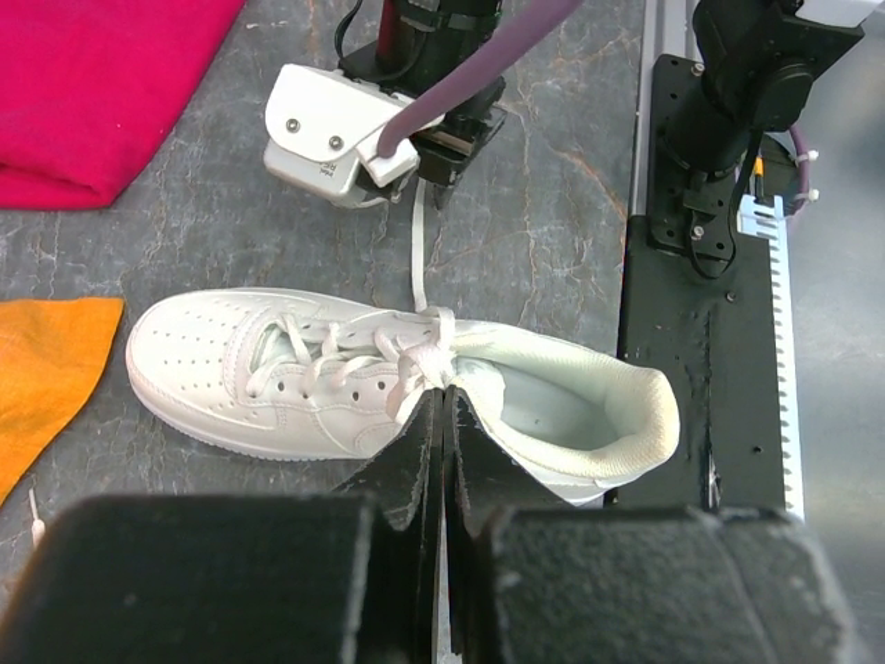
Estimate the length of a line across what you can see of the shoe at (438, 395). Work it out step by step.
True size ≈ 26.7 cm
Endpoints: (128, 350), (678, 430)
Size in pixels = √((678 − 128)² + (430 − 350)²) = 556 px
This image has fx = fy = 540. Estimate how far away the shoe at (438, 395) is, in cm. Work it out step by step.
Depth = focal length × true size ÷ size in pixels = 540 × 26.7 ÷ 556 = 25.9 cm
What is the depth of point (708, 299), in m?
0.396
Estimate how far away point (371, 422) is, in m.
0.249
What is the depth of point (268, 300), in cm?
28.9
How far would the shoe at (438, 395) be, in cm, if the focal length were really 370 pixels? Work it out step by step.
Depth = focal length × true size ÷ size in pixels = 370 × 26.7 ÷ 556 = 17.8 cm
